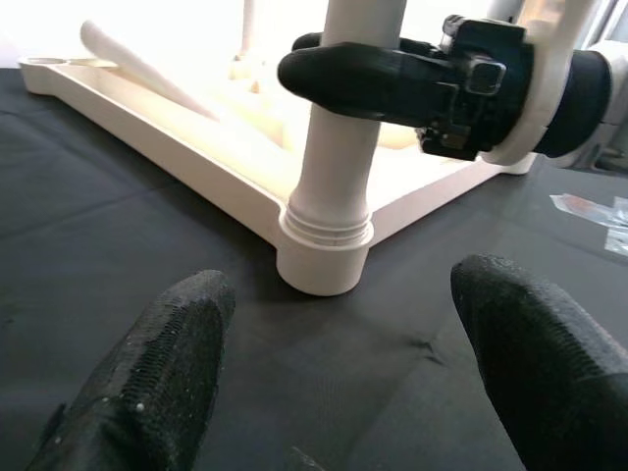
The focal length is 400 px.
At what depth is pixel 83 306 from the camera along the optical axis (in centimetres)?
21.0

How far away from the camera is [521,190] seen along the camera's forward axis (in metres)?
0.44

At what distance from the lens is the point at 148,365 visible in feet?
0.20

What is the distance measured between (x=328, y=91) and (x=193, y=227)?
0.16 m

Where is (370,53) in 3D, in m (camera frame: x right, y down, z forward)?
(0.022, -0.074, 0.161)

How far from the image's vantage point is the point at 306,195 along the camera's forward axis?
219mm

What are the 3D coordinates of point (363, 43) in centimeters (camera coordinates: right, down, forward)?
(2.0, -8.2, 16.9)

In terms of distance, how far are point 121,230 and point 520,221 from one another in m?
0.34

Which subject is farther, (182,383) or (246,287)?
(246,287)

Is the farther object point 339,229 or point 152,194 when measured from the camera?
point 152,194

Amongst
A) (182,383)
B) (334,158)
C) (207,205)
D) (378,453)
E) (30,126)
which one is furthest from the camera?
(30,126)

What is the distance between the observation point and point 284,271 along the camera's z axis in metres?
0.24

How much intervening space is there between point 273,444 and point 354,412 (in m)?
0.04

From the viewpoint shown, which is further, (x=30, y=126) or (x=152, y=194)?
(x=30, y=126)

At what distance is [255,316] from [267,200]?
3.02 inches

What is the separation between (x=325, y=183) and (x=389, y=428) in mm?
120

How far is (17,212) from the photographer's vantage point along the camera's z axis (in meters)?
0.28

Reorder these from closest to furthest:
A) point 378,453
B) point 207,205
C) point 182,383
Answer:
point 182,383
point 378,453
point 207,205

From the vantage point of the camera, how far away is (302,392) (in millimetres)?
184

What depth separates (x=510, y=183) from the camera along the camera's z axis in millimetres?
455

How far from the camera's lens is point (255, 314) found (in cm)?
22.2

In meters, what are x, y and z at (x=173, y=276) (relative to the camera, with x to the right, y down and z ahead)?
(-0.086, 0.024, 0.239)
